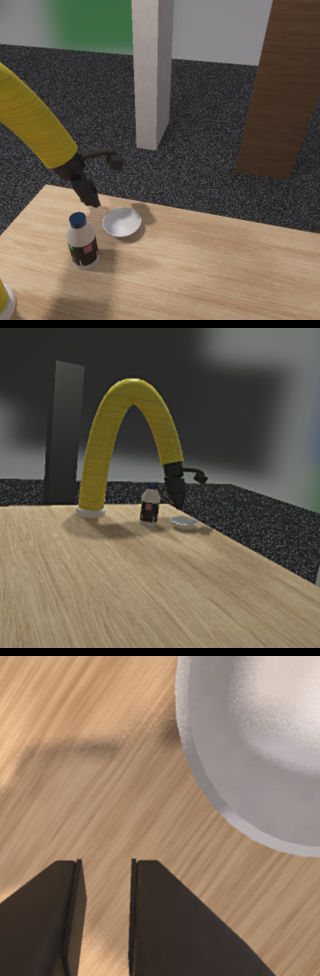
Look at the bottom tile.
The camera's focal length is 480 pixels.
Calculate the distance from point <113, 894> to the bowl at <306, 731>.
7.4cm
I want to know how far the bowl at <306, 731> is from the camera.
13.8cm
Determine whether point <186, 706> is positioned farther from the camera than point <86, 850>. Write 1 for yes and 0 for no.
0
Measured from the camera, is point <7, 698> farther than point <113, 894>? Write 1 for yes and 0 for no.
0
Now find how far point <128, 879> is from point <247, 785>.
4.6cm
